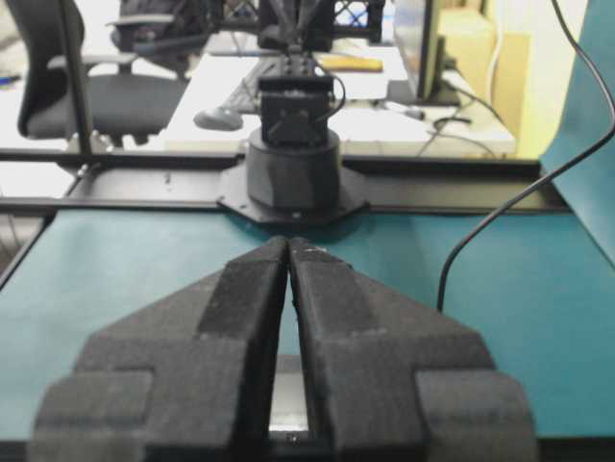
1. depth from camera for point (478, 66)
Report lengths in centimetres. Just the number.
193
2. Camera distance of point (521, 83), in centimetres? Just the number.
190
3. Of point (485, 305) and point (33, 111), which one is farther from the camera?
point (33, 111)
